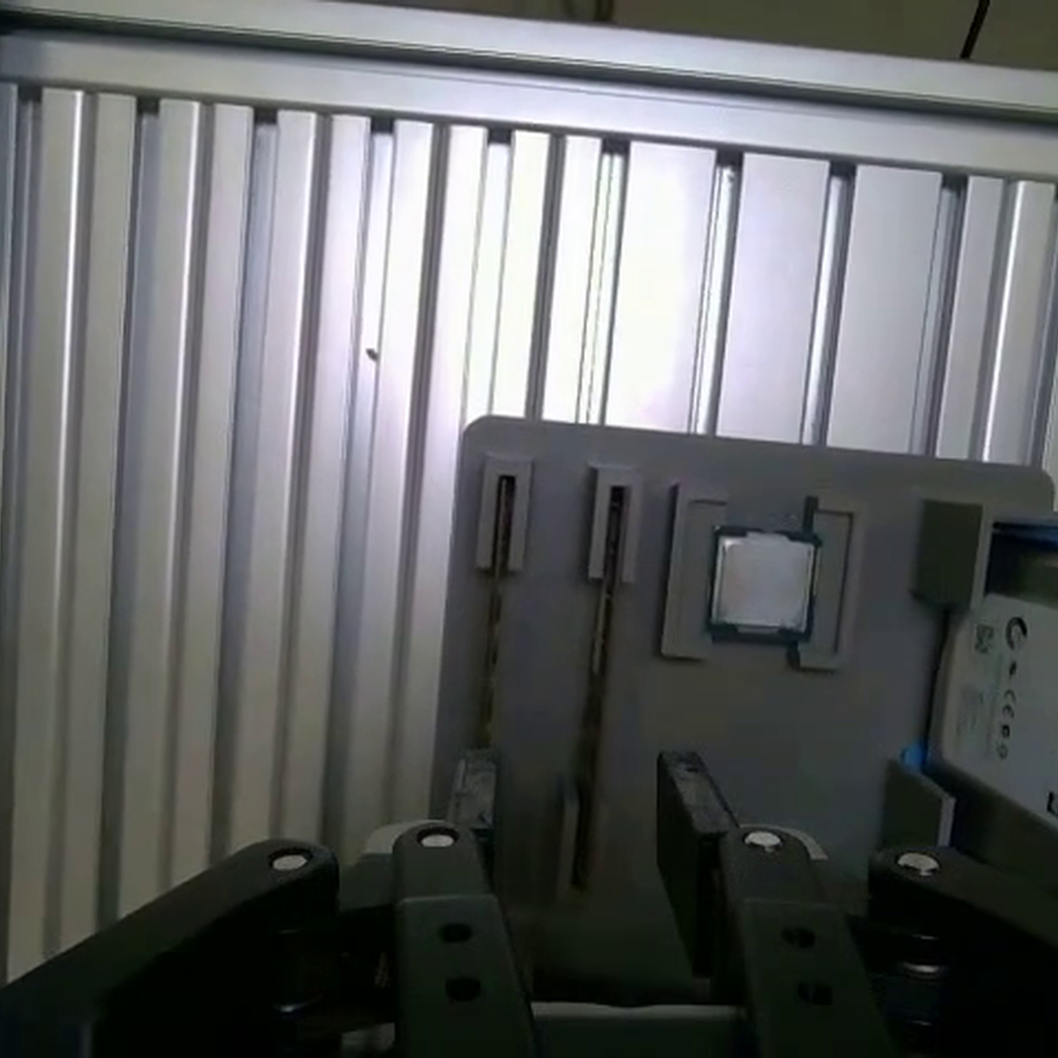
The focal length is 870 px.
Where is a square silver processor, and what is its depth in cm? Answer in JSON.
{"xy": [763, 583], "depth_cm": 29.0}
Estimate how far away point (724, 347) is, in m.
0.301
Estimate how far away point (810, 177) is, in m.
0.296
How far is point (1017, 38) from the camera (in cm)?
29.5
